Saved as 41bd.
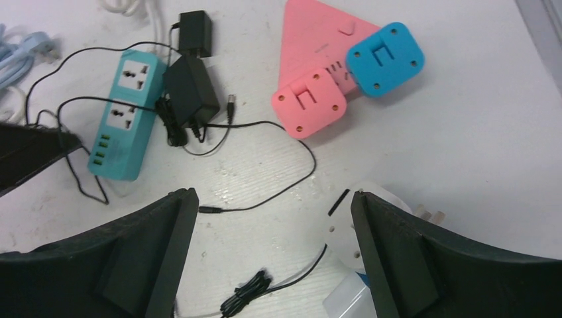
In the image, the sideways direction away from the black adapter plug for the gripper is right.
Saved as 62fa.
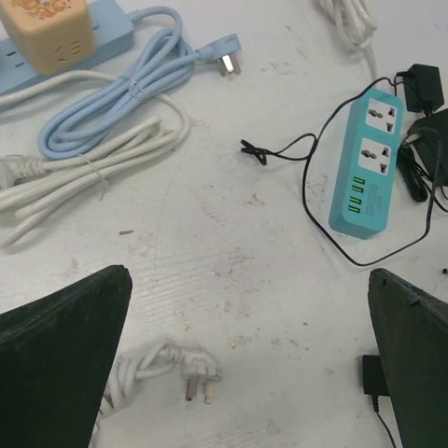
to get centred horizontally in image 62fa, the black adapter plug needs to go left.
